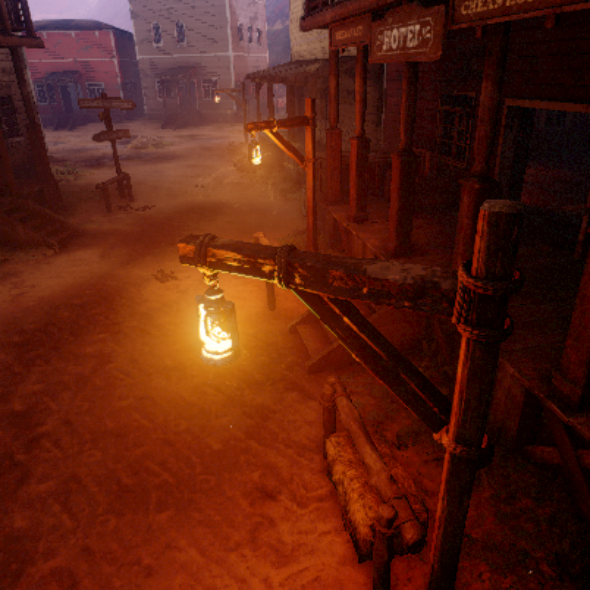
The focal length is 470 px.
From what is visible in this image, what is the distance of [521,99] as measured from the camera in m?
8.16

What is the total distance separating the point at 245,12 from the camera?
36.2 m

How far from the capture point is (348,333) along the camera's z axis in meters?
2.40

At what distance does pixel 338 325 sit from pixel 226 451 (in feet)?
11.5

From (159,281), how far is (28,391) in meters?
3.66

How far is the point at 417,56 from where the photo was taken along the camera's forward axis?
530 cm

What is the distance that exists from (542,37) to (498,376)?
600 centimetres

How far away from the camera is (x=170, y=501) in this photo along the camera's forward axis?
15.6 feet

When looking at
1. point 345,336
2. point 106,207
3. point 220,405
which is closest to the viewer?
point 345,336

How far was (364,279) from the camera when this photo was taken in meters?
2.08

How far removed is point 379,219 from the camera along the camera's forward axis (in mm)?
9784

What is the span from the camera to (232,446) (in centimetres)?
541

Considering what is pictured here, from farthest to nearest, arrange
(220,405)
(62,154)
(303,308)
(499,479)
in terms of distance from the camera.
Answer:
1. (62,154)
2. (303,308)
3. (220,405)
4. (499,479)

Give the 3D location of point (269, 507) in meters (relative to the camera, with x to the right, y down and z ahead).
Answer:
(-0.25, 2.07, 4.65)

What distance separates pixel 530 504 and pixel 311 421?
7.97 ft

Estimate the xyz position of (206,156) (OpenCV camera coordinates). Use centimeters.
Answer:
(-451, -711, 2382)

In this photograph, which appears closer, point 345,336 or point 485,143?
point 345,336

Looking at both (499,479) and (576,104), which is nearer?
(499,479)

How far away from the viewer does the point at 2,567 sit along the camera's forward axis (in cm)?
420

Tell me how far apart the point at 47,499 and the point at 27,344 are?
356 cm

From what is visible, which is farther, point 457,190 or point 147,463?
point 457,190

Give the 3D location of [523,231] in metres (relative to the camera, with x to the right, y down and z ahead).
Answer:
(4.35, -1.23, 8.87)

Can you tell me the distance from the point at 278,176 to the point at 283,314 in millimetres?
11046
